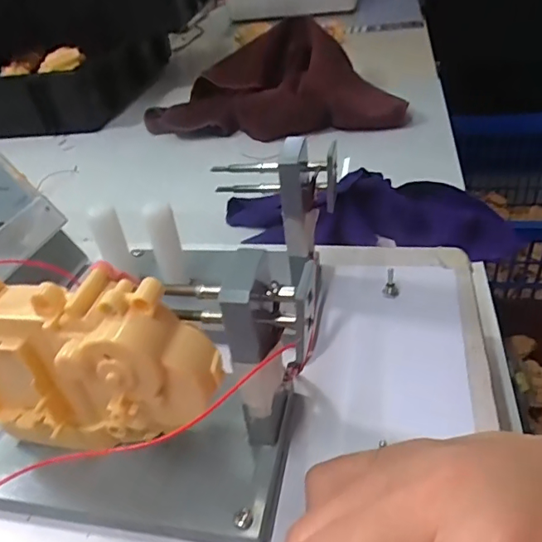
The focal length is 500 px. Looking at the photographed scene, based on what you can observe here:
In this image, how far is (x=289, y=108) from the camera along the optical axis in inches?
24.70

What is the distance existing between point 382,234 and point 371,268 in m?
0.152

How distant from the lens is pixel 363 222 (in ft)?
1.412

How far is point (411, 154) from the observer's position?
67.1cm

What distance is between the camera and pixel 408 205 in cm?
44.1

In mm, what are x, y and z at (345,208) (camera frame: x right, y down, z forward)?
(63, -53, 425)

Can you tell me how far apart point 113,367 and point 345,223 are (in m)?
0.303

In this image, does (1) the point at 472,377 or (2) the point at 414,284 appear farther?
(2) the point at 414,284

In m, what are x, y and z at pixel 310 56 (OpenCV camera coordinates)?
(0.056, -0.306, 0.711)

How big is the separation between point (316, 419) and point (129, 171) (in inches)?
22.58

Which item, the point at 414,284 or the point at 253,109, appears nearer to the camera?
the point at 414,284

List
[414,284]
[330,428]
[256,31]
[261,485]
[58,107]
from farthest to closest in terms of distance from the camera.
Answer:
[256,31] → [58,107] → [414,284] → [330,428] → [261,485]

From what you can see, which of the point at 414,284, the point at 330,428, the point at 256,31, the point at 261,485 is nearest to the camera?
the point at 261,485

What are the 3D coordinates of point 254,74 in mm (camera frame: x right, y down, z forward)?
(-27, -310, 786)

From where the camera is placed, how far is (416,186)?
18.44 inches

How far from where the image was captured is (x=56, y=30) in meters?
0.790

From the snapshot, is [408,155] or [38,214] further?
[408,155]

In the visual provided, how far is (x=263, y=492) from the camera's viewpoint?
0.182 meters

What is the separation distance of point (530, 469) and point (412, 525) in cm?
3.6

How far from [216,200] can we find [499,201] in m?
1.298

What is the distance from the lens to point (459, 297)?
0.261 m

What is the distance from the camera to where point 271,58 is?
0.736 meters

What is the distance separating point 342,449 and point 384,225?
267mm
